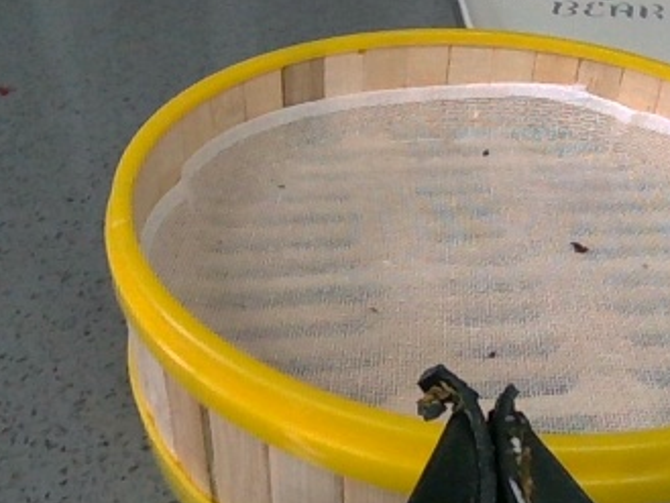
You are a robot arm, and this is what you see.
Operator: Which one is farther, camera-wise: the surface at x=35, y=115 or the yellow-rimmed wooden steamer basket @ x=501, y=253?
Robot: The surface at x=35, y=115 is the more distant one.
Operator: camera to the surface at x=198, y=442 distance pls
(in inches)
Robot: Looks like 7.5 inches.
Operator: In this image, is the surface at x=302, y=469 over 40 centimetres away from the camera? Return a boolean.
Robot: false
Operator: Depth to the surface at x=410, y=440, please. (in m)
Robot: I'd say 0.150 metres.
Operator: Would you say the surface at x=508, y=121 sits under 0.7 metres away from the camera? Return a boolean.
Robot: true
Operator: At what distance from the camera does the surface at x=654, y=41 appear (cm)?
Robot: It's 51.9 centimetres away.
